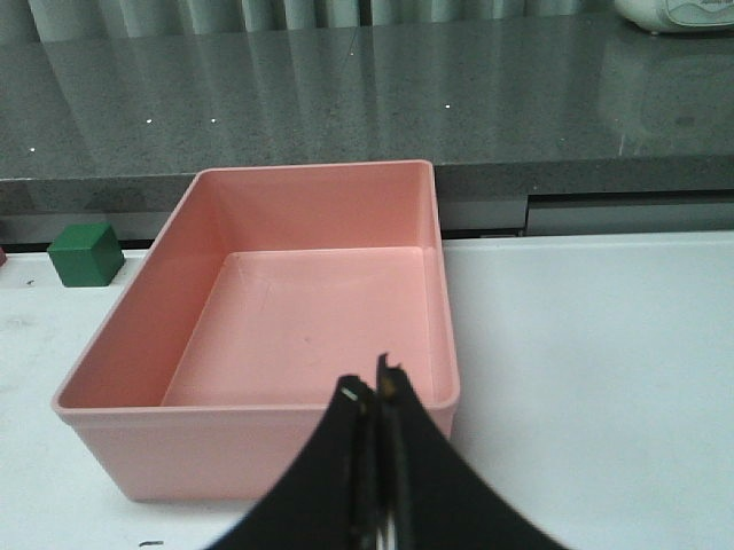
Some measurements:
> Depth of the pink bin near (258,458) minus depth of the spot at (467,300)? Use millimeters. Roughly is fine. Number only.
-196
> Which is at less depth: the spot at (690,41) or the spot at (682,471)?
spot at (682,471)
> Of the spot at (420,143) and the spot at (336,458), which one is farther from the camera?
spot at (420,143)
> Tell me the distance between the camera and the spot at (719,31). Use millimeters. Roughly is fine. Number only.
898
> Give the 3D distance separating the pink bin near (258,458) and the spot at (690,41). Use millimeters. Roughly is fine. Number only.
905
